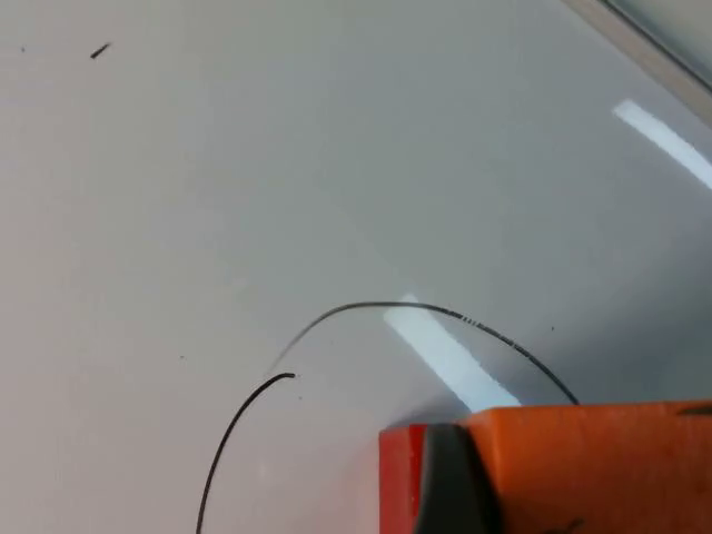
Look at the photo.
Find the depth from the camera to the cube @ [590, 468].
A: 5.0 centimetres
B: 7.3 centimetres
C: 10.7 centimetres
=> C
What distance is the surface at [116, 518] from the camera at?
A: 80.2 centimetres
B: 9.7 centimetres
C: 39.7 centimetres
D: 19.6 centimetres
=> D
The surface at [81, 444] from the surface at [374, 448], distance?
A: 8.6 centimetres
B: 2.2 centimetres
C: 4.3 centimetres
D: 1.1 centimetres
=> A
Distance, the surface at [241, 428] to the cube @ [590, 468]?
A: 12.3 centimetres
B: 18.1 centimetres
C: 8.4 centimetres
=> A
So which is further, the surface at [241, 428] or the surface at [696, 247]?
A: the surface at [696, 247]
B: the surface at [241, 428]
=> A
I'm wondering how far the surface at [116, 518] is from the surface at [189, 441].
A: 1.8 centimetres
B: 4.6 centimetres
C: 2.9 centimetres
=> C
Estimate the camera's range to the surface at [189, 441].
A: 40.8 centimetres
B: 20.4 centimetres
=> B
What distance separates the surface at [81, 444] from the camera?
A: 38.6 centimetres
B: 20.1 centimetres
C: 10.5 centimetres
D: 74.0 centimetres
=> B
